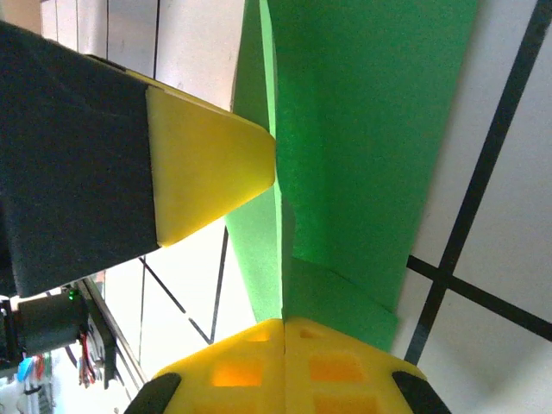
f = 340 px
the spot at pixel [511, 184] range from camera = 3.1 inches
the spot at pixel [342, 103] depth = 4.3 inches
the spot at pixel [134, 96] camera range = 2.7 inches
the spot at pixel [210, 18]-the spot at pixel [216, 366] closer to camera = the spot at pixel [216, 366]
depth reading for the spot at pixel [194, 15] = 6.8 inches
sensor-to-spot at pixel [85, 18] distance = 12.4 inches
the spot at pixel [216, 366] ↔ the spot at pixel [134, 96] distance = 2.2 inches
